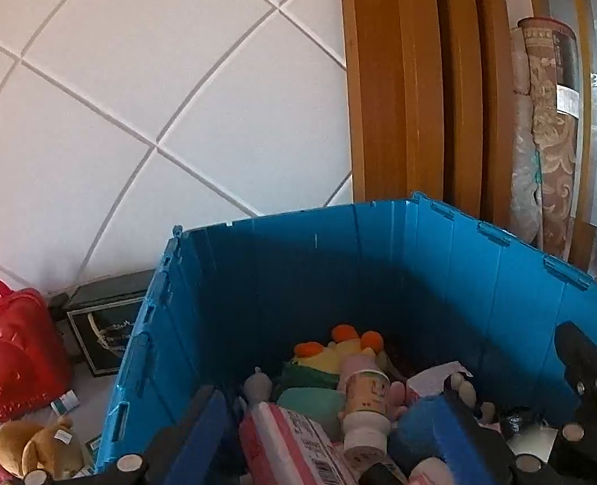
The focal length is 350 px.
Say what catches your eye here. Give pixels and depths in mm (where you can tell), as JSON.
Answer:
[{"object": "brown plush", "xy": [33, 443]}, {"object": "blue crate", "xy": [270, 281], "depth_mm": 555}, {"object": "table", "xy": [96, 409], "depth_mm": 539}]

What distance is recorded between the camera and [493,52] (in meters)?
0.72

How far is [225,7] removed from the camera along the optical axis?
64.1 cm

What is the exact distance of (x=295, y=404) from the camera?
371 millimetres

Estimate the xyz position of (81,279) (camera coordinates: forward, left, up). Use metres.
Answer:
(0.693, 0.498, -0.065)

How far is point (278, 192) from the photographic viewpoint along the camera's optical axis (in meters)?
0.81

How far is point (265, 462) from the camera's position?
0.807 ft

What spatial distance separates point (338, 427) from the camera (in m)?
0.34

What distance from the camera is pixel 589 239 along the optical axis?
40.53 inches

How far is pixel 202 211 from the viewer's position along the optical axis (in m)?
0.76

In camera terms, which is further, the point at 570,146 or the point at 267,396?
the point at 570,146

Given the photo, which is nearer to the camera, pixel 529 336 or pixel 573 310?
pixel 573 310

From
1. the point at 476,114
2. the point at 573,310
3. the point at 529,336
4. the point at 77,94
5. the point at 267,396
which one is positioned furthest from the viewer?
the point at 476,114

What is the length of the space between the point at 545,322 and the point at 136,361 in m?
0.37

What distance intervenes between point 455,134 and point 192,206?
636 mm

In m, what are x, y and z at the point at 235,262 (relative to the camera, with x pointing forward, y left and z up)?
(0.538, 0.097, -0.030)

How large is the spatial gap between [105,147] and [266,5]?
1.524 feet

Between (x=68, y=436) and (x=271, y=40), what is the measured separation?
0.84 meters
